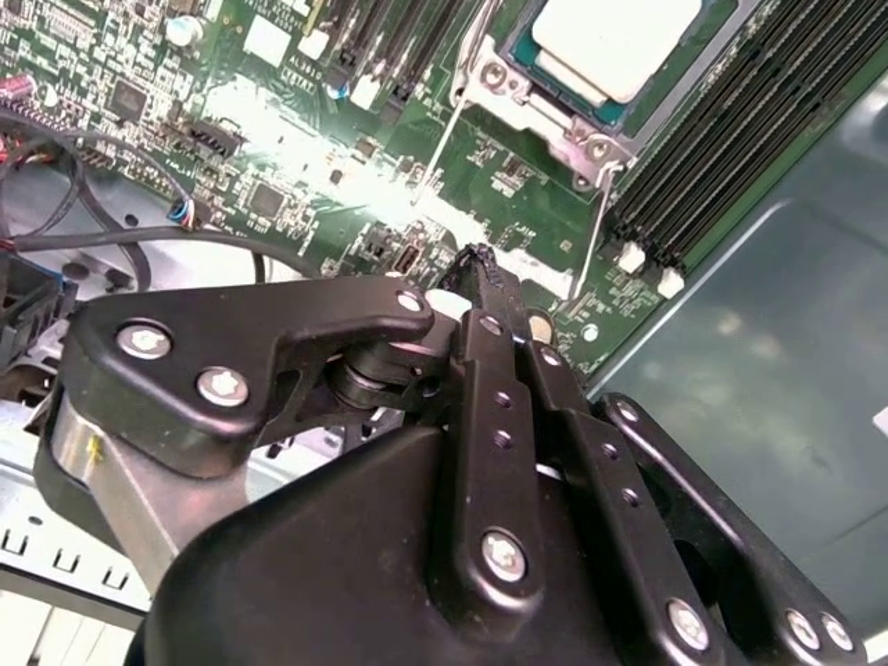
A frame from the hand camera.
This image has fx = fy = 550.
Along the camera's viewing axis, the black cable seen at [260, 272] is 9 inches out.
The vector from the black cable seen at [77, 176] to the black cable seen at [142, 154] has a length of 1 inch.
